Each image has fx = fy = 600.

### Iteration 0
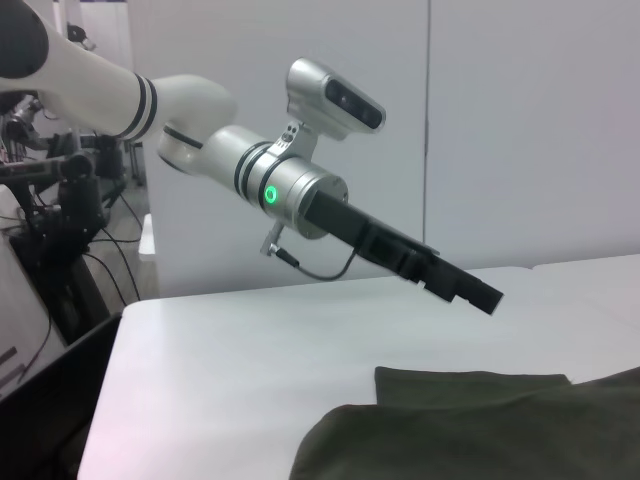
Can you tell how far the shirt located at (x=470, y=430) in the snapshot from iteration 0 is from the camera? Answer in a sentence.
It's about 51.4 cm away.

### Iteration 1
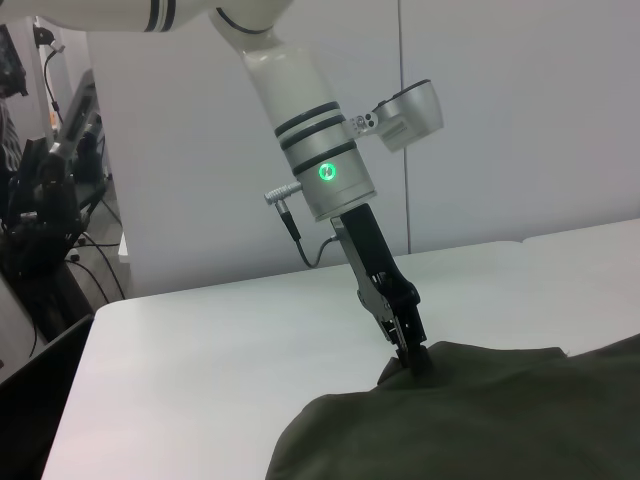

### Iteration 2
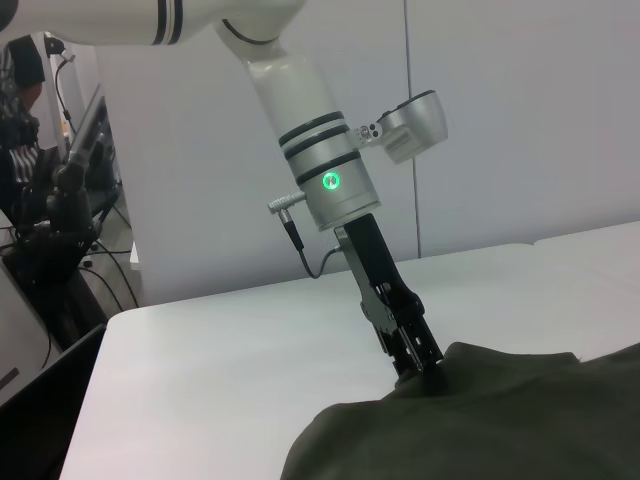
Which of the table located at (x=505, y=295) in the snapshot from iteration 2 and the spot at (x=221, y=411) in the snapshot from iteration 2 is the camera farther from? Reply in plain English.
Looks like the table located at (x=505, y=295) in the snapshot from iteration 2.
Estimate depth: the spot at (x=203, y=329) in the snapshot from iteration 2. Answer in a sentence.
I'd estimate 72.5 cm.

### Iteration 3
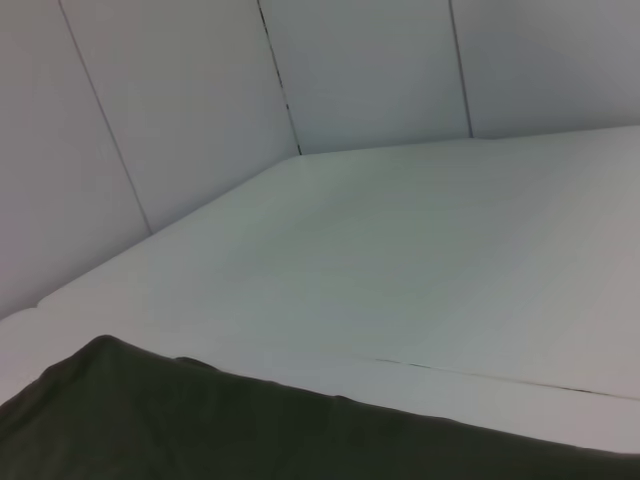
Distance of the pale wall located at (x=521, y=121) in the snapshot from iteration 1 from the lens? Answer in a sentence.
I'd say 88.5 cm.
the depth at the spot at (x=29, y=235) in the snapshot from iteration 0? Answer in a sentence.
I'd say 164.9 cm.

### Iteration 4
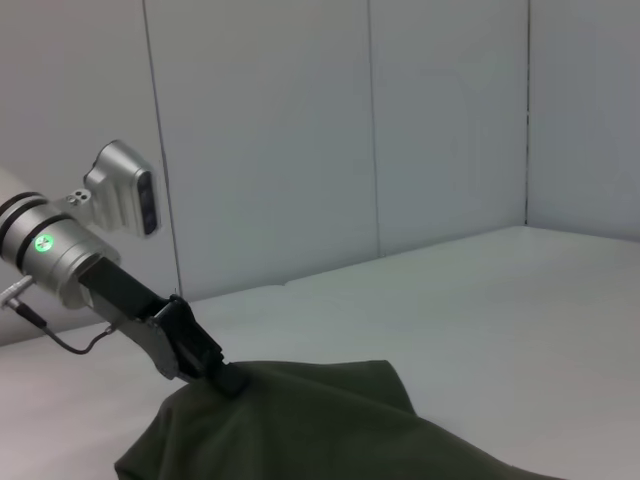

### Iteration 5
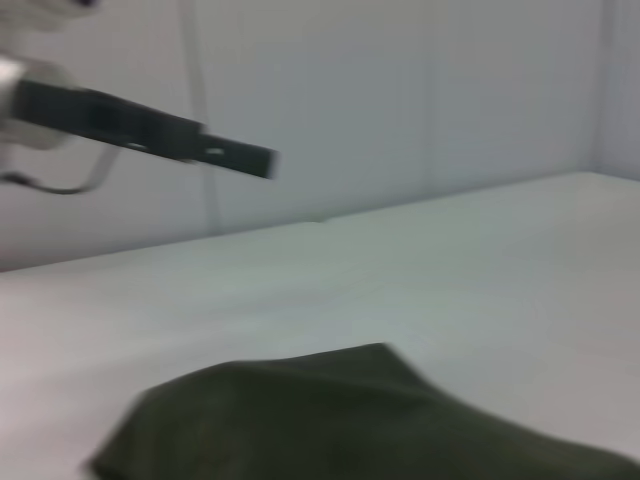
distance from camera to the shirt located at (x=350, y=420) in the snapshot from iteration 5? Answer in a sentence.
I'd estimate 43.8 cm.
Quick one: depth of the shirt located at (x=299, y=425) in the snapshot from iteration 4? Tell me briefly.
50.5 cm.
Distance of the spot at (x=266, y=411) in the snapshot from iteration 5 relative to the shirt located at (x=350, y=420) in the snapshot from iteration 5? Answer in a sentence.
That's roughly 6.3 cm.
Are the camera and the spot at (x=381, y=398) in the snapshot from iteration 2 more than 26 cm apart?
Yes
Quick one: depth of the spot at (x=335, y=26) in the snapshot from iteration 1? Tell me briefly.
Around 78.8 cm.
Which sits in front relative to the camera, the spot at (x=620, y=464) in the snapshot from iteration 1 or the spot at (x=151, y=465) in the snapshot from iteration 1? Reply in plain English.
Looks like the spot at (x=620, y=464) in the snapshot from iteration 1.
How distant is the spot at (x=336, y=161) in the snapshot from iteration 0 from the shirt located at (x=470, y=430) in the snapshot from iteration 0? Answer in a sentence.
I get 46.5 cm.
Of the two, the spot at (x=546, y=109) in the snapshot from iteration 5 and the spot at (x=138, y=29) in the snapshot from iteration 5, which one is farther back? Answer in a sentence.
That would be the spot at (x=546, y=109) in the snapshot from iteration 5.
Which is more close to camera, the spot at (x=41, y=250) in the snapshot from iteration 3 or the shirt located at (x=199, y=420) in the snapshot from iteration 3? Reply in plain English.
Going with the shirt located at (x=199, y=420) in the snapshot from iteration 3.
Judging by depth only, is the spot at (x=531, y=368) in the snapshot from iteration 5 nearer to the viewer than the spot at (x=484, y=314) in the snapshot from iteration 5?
Yes
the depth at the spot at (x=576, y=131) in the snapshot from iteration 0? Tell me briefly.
Roughly 92.3 cm from the viewpoint.
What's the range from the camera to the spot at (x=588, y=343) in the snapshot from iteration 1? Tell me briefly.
Maybe 58.6 cm.
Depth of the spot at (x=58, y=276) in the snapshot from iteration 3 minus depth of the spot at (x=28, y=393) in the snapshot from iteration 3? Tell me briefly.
33.3 cm behind.
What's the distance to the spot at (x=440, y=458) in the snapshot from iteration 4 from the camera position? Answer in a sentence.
Its depth is about 46.1 cm.
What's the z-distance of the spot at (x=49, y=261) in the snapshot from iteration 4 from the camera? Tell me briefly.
Close to 49.3 cm.
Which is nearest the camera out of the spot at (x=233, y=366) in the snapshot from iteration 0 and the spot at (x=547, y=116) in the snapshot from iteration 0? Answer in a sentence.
The spot at (x=233, y=366) in the snapshot from iteration 0 sits closer.
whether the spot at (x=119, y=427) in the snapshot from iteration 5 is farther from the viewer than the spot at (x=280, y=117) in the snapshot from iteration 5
No
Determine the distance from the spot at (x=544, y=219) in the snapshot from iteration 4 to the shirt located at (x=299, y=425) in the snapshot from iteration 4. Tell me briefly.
About 93.8 cm apart.
